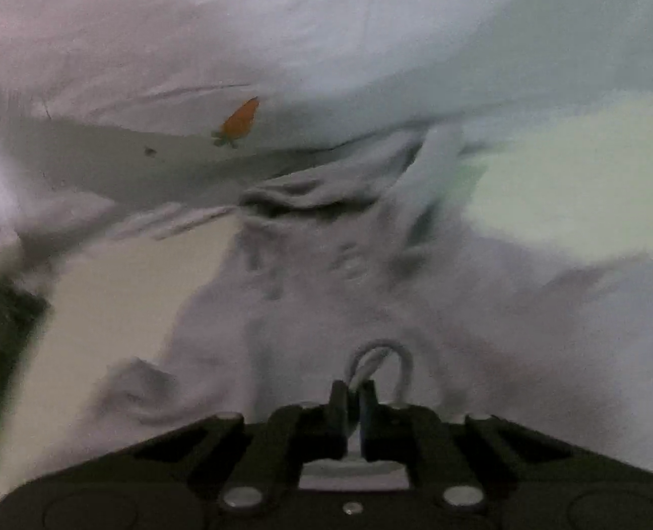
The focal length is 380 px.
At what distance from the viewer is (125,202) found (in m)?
0.480

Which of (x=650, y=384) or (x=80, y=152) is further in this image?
(x=80, y=152)

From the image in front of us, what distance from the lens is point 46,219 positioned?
18.49 inches

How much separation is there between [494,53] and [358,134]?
0.180 meters

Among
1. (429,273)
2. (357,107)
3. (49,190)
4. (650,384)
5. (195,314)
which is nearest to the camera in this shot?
(650,384)

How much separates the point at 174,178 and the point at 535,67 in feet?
1.492

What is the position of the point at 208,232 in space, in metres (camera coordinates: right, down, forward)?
(-0.142, -0.040, 0.440)

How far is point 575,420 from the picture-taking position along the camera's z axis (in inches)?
6.08

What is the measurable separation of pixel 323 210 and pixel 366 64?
0.156 metres

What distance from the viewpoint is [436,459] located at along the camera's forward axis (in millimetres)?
64

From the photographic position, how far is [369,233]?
0.313 metres

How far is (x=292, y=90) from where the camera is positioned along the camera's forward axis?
35.5cm

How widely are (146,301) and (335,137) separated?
0.890 ft

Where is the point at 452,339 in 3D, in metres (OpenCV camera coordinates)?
(0.077, 0.045, 0.221)

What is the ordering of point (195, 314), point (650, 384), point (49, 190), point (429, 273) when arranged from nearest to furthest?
point (650, 384) → point (429, 273) → point (195, 314) → point (49, 190)

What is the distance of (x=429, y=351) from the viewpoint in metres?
0.222

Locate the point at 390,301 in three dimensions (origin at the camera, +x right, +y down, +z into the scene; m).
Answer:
(0.044, 0.025, 0.257)

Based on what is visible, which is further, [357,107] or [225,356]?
[357,107]

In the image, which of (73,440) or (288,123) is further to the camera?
(288,123)

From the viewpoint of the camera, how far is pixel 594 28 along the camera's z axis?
30.1 cm

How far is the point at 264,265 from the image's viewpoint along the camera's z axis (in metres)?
0.324

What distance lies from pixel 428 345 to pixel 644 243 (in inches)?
8.49

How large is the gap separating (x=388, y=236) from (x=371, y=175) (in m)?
0.096
